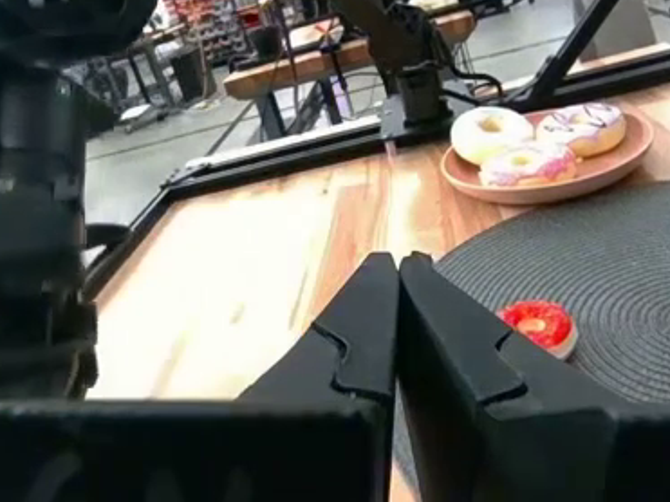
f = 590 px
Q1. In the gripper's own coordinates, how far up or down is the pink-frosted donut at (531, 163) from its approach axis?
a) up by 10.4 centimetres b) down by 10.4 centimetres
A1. b) down by 10.4 centimetres

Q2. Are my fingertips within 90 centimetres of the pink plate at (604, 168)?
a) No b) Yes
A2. b) Yes

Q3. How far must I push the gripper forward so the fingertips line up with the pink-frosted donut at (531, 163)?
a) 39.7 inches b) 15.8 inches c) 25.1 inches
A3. b) 15.8 inches

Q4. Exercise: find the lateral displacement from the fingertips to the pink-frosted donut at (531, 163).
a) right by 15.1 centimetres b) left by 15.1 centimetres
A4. a) right by 15.1 centimetres

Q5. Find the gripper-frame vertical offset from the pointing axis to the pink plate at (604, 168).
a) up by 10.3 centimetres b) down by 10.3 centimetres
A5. b) down by 10.3 centimetres

